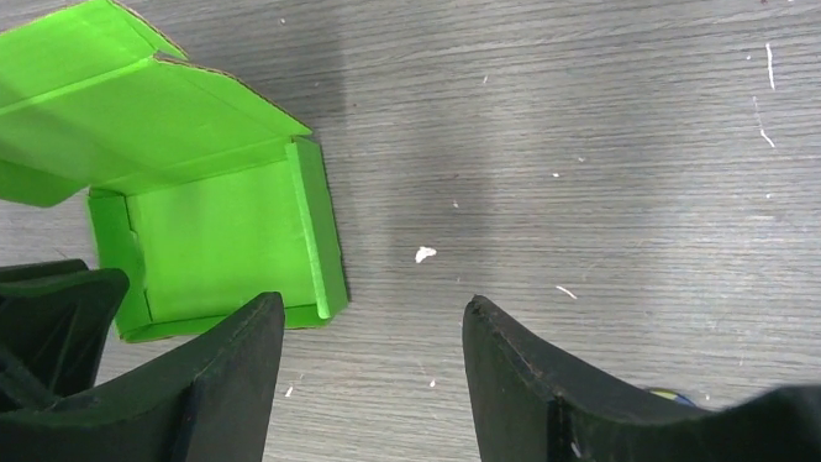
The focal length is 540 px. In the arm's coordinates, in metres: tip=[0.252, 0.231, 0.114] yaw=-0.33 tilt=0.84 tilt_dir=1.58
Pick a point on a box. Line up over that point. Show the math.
Box: pixel (72, 106)
Going straight down, the gripper lands at: (450, 261)
Offset right in the picture ≈ -0.117 m
Offset up in the picture ≈ 0.063 m
Picture right, in the arm's axes = (cos(yaw), sin(yaw)) = (cos(-0.33), sin(-0.33)) = (0.946, -0.324)
Picture up, in the arm's axes = (-sin(yaw), cos(yaw)) = (0.324, 0.946)
Move = offset right · picture right + offset up · picture up = -0.117 · (0.946, -0.324) + 0.063 · (0.324, 0.946) = (-0.090, 0.098) m
Goal = tip + move = (0.252, 0.231) + (-0.090, 0.098) = (0.162, 0.329) m
Length of the move = √((-0.090)² + 0.098²) = 0.133 m
Lined up before the move (within 0.02 m)? 0.133 ≥ 0.02, so no
